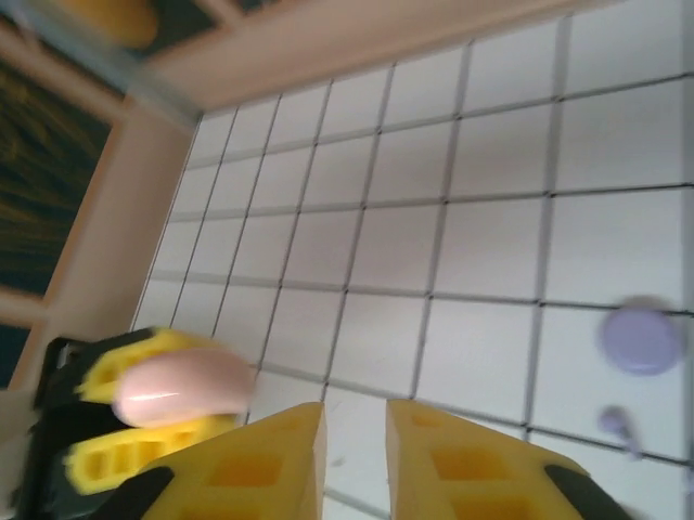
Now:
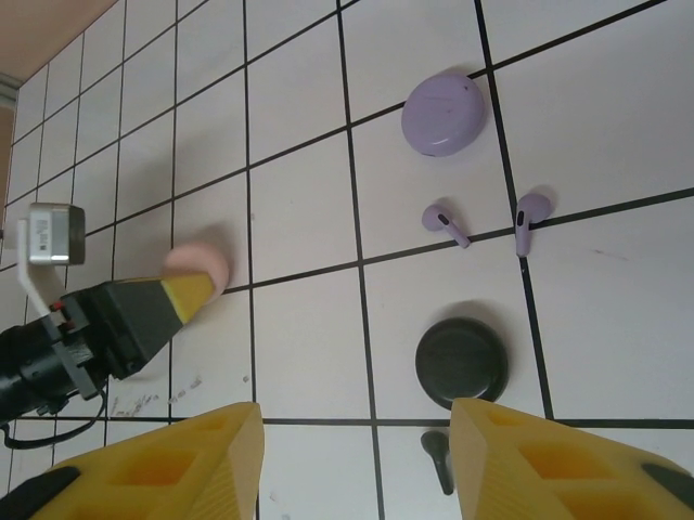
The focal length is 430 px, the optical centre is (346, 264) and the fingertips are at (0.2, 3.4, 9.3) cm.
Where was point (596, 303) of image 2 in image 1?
out of view
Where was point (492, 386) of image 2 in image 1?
out of view
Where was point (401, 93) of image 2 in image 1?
[597, 297]
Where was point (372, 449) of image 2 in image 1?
out of view
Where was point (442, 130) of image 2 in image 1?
[640, 361]
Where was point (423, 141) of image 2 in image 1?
[622, 361]
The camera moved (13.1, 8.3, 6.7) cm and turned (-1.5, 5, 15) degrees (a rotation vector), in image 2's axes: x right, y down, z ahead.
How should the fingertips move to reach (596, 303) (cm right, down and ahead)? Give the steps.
Match in image 1: out of view, so can't triangulate
Depth ≈ 20.6 cm
Right of the camera = (x − centre x) × depth / focal length = (596 − 346) × 20.6 / 430 = 12.0 cm
Down from the camera = (y − centre y) × depth / focal length = (303 − 264) × 20.6 / 430 = 1.9 cm
From the fingertips = (right, down, depth) − fingertips = (12.0, 1.9, 20.6) − (0.2, 3.4, 9.3) = (11.8, -1.5, 11.3) cm
Is that point where the fingertips would close? no
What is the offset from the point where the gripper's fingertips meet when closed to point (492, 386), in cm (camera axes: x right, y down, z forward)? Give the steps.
Match in image 1: out of view, so can't triangulate
Depth ≈ 21.3 cm
Right of the camera = (x − centre x) × depth / focal length = (492 − 346) × 21.3 / 430 = 7.2 cm
Down from the camera = (y − centre y) × depth / focal length = (386 − 264) × 21.3 / 430 = 6.0 cm
From the fingertips = (right, down, depth) − fingertips = (7.2, 6.0, 21.3) − (0.2, 3.4, 9.3) = (7.0, 2.6, 12.0) cm
Is that point where the fingertips would close? no
